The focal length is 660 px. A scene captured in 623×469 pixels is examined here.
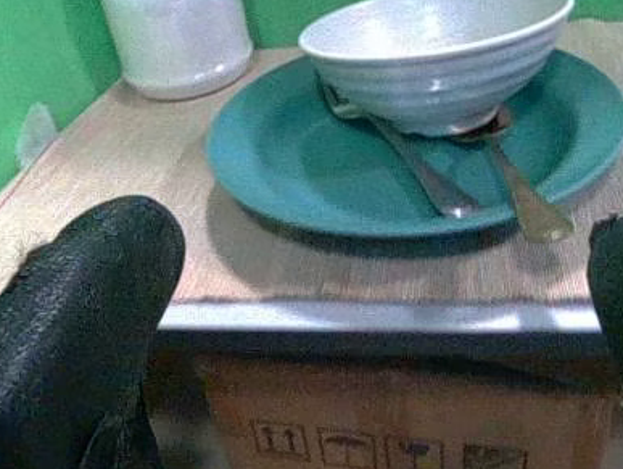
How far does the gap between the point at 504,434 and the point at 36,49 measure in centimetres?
43.6

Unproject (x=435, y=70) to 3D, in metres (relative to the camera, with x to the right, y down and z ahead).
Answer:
(0.058, -0.077, 0.302)

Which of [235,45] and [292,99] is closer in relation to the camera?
[292,99]

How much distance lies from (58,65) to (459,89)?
0.296 meters

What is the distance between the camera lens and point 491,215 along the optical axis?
0.867ft

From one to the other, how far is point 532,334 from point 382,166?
0.436 feet

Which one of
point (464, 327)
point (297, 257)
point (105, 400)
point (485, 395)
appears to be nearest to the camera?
point (105, 400)

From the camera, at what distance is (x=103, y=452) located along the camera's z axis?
0.077 meters

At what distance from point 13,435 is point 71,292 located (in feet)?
0.052

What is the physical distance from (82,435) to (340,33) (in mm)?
364

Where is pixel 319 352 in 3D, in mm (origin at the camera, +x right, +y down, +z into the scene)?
(4, 50, 284)

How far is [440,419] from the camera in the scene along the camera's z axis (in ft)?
1.676

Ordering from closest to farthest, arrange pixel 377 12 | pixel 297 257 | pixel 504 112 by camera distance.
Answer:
pixel 297 257
pixel 504 112
pixel 377 12

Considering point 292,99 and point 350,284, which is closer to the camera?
point 350,284

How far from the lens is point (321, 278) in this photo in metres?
0.301

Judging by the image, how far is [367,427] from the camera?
1.763 ft

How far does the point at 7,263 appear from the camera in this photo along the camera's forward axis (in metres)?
0.356

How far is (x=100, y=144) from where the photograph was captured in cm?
44.6

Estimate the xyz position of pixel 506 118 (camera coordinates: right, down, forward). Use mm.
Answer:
(109, -65, 361)

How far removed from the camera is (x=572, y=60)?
1.210 ft

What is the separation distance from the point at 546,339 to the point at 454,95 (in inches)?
4.95

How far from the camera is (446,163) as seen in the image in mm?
348

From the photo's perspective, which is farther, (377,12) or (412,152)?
(377,12)
